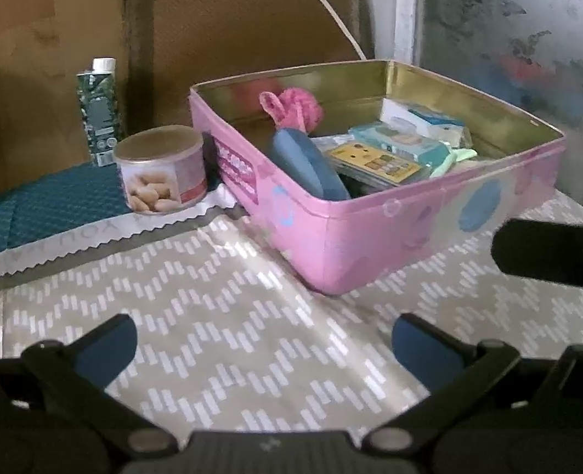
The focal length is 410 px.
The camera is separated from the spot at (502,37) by 19 in.
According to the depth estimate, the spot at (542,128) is 14 in from the camera.
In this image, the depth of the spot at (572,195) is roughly 19 in.
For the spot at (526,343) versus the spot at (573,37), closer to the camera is the spot at (526,343).
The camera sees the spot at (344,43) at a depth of 23 in.
